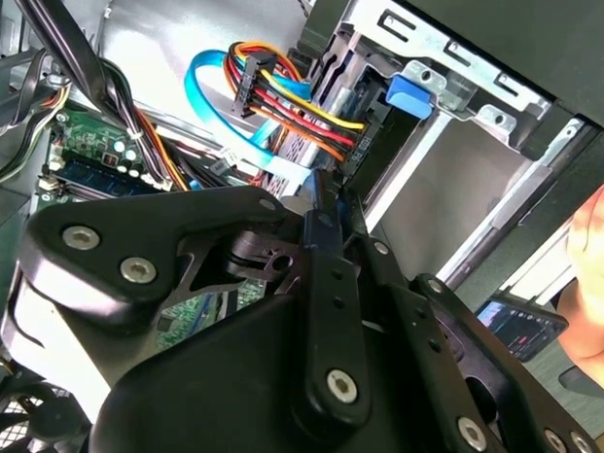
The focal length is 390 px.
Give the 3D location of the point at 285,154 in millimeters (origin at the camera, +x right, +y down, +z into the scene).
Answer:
(-9, -41, 216)

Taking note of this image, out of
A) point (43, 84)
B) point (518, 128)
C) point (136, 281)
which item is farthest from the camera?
point (43, 84)

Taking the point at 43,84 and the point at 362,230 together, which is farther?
the point at 43,84

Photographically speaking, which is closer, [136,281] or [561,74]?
[136,281]

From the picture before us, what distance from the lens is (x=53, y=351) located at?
7.1 cm

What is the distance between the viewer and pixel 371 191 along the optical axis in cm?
16.9

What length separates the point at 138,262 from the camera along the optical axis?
0.07m

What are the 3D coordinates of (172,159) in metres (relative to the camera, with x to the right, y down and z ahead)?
(-0.083, -0.043, 0.245)

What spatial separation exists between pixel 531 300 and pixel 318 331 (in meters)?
0.45

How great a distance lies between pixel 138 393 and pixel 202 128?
0.27 meters

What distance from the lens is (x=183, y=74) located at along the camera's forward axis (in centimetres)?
27.9

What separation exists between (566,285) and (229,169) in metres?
0.39

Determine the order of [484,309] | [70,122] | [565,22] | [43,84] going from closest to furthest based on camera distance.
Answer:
[565,22] → [43,84] → [70,122] → [484,309]

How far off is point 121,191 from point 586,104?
0.915 ft

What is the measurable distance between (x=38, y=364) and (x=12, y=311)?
0.038ft

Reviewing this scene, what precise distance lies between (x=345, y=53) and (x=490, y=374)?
148 mm

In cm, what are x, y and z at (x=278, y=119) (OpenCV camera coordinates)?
(-0.9, -4.1, 14.5)

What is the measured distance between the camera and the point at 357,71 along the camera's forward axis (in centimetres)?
15.4

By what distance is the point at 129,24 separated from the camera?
0.26 meters

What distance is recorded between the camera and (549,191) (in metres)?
0.15

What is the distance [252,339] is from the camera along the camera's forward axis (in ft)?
0.24

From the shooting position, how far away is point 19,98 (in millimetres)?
207

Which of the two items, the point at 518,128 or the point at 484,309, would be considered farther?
the point at 484,309
